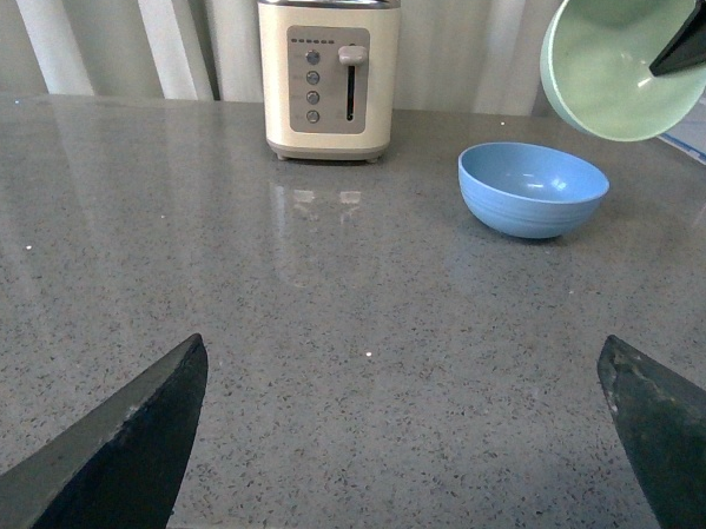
does the gripper need to shift right to line up with the blue bowl @ (x=532, y=205)
Answer yes or no.
yes
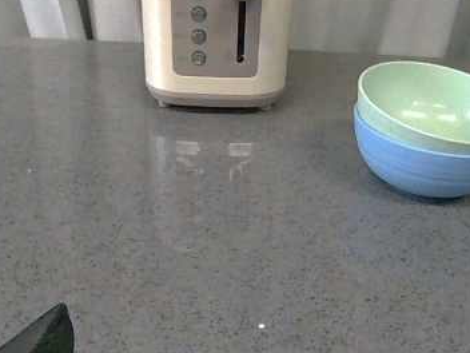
does the gripper need to shift right to line up with the blue bowl @ (x=434, y=174)
Answer yes or no.
yes
